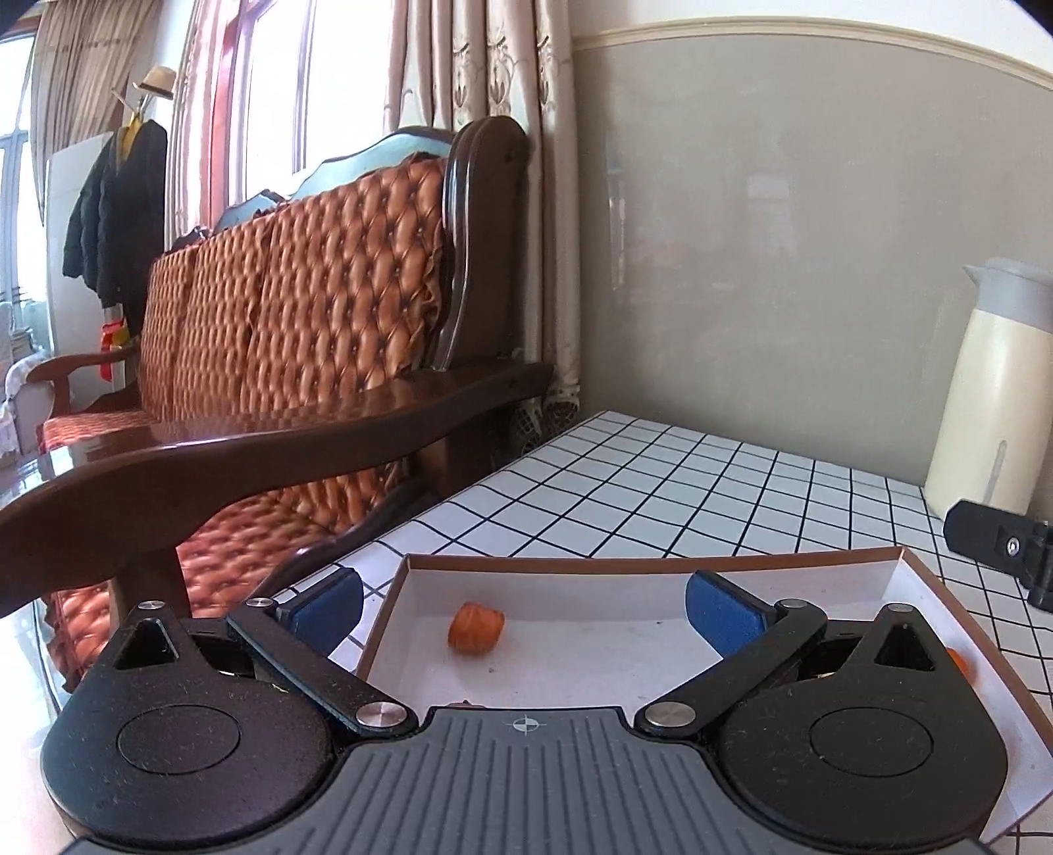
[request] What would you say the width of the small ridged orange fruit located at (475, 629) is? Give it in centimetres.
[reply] ~2.8 cm
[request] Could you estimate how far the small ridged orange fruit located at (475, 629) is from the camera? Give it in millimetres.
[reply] ~251 mm
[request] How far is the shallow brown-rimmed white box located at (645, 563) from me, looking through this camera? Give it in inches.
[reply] ~10.6 in
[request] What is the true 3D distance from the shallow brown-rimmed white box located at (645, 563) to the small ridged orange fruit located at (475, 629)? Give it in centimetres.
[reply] ~10.1 cm
